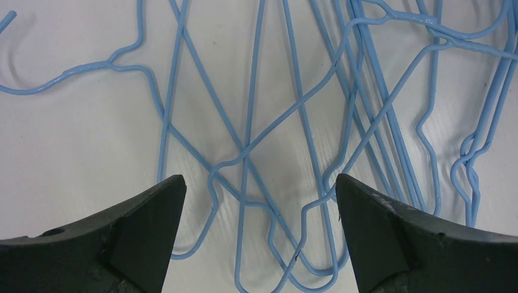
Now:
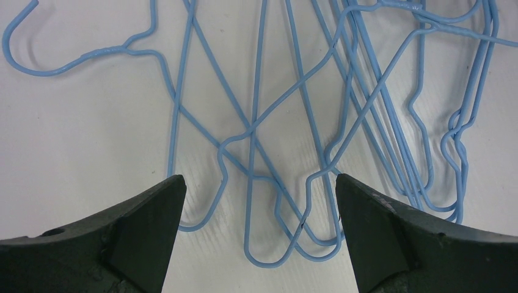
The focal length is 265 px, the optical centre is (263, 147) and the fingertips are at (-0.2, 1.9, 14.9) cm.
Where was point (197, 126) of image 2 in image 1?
[187, 147]
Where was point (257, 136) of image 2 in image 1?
[251, 158]
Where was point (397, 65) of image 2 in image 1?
[407, 84]
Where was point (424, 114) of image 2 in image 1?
[434, 136]
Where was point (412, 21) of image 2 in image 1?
[425, 35]
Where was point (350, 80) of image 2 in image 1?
[353, 99]
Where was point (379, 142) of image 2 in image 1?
[382, 167]
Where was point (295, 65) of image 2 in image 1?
[294, 84]
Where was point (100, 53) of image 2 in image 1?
[83, 69]
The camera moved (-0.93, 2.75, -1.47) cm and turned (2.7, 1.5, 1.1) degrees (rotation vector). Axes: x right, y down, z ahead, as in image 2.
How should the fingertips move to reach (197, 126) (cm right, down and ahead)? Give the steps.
Same point in image 1: (187, 147)
Lens distortion: small
Corrected for the turn = (187, 147) rotated by (-2.7, -1.5, -1.1) degrees = (179, 161)
Parallax in y = 161 - 126 = 35 px
Pixels from centre = 161 - 147 = 14 px
Depth = (focal length · move down - pixels from centre · move ahead) / parallax = (265 · 2.75 - 14 · (-1.47)) / 35 = (728.75 - (-20.58)) / 35 = 749.33 / 35 = 21.4 cm
Right of the camera = (x - centre x) · depth / focal length = (197 - 263) · 21.4 / 265 = -5.3 cm
Down from the camera = (y - centre y) · depth / focal length = (126 - 147) · 21.4 / 265 = -1.7 cm
From the fingertips = (right, down, depth) - fingertips = (-5.3, -1.7, 21.4) - (-0.2, 1.9, 14.9) = (-5.1, -3.6, 6.5) cm
Between the fingers? no
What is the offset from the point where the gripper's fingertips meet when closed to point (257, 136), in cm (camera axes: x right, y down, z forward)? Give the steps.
Same point in image 1: (251, 158)
Lens distortion: small
Corrected for the turn = (251, 158) rotated by (-2.7, -1.5, -1.1) degrees = (244, 171)
Parallax in y = 171 - 136 = 35 px
Pixels from centre = 171 - 147 = 24 px
Depth = (focal length · move down - pixels from centre · move ahead) / parallax = (265 · 2.75 - 24 · (-1.47)) / 35 = (728.75 - (-35.28)) / 35 = 764.03 / 35 = 21.8 cm
Right of the camera = (x - centre x) · depth / focal length = (257 - 263) · 21.8 / 265 = -0.5 cm
Down from the camera = (y - centre y) · depth / focal length = (136 - 147) · 21.8 / 265 = -0.9 cm
From the fingertips = (right, down, depth) - fingertips = (-0.5, -0.9, 21.8) - (-0.2, 1.9, 14.9) = (-0.3, -2.8, 6.9) cm
Between the fingers? no
